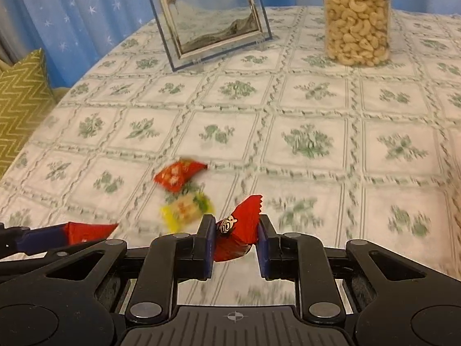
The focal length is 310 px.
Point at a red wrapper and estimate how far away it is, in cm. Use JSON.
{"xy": [175, 175], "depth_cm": 29.1}
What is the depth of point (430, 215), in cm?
21.8
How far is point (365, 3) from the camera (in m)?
0.339
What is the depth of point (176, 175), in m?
0.290
